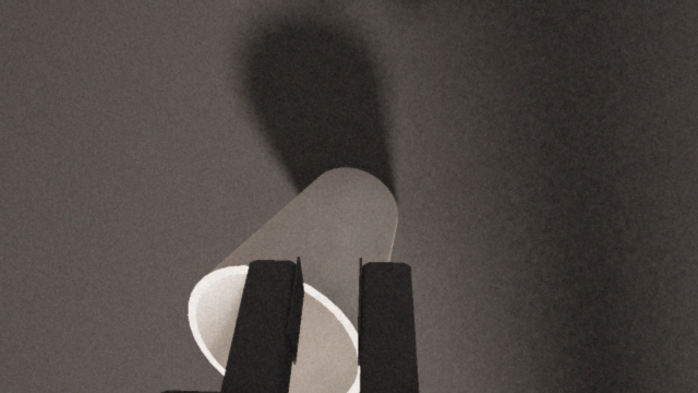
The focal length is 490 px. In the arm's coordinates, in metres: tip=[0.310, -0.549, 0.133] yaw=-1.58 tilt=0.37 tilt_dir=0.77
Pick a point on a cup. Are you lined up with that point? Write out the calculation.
Cup: at (329, 265)
Where the gripper would land: (403, 138)
Error right in the image ~ -0.008 m
Error up in the image ~ -0.014 m
Image right, in the arm's axes = (cos(yaw), sin(yaw)) = (cos(-1.58), sin(-1.58)) = (-0.009, -1.000)
Image up, in the arm's axes = (-sin(yaw), cos(yaw)) = (1.000, -0.009)
Move = error right * image right + error up * image up = -0.008 * (-0.009, -1.000) + (-0.014) * (1.000, -0.009) = (-0.014, 0.008) m
Target = tip + move = (0.310, -0.549) + (-0.014, 0.008) = (0.296, -0.541) m
Distance to move = sqrt((-0.014)**2 + 0.008**2) = 0.016 m
Lined up (within 0.02 m)? 0.016 < 0.02, so yes
